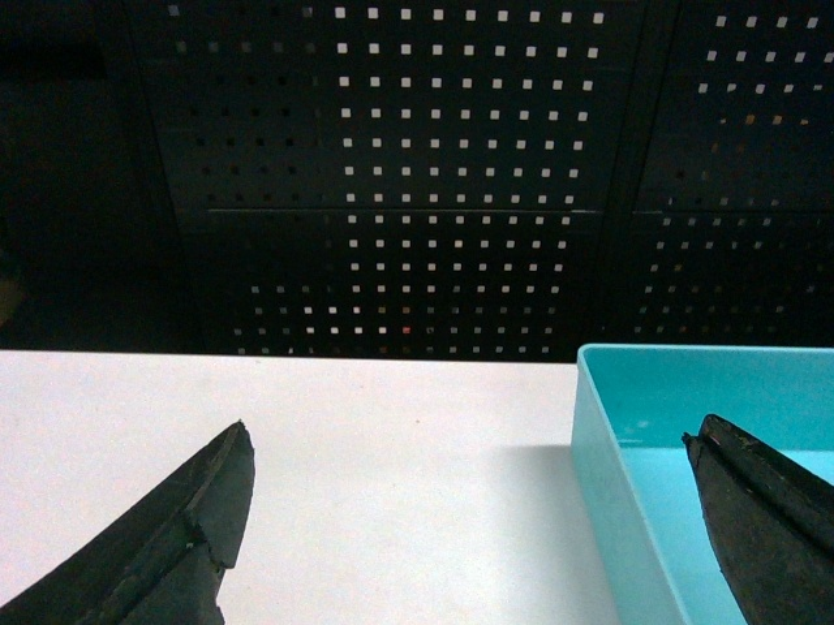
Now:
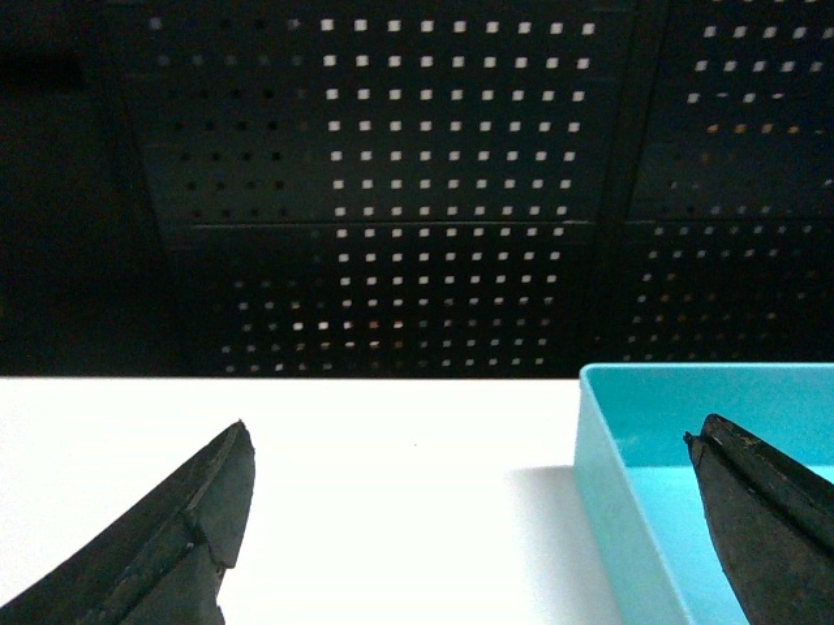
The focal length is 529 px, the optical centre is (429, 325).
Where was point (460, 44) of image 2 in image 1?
[471, 33]
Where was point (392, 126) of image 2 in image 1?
[403, 114]
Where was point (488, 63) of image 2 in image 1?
[498, 51]
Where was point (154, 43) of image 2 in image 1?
[172, 30]
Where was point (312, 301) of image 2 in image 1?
[322, 285]
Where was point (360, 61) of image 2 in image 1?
[372, 49]
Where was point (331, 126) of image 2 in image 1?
[343, 113]
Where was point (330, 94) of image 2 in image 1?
[342, 81]
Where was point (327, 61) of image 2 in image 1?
[340, 49]
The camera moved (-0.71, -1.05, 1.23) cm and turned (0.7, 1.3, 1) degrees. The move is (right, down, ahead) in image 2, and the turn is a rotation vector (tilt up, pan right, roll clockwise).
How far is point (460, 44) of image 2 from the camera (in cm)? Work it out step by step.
Same point in image 1: (471, 33)
Lens distortion: small
Without the rotation = (471, 33) rotated by (-0.7, -1.3, -1) degrees = (454, 41)
Parallax in x = 454 - 460 = -6 px, too small to triangulate
Depth by eye ≈ 59.9 cm
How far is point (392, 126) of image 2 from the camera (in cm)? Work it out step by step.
Same point in image 1: (403, 114)
Lens distortion: small
Without the rotation = (403, 114) rotated by (-0.7, -1.3, -1) degrees = (387, 122)
Parallax in x = 387 - 392 = -5 px, too small to triangulate
Depth by eye ≈ 64.2 cm
